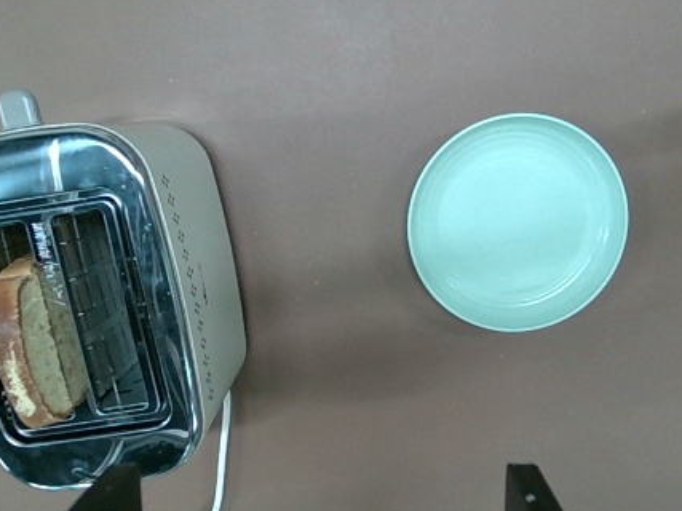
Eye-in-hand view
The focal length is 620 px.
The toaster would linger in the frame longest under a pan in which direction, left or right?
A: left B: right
A: left
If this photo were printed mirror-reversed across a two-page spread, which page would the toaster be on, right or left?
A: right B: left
A: right
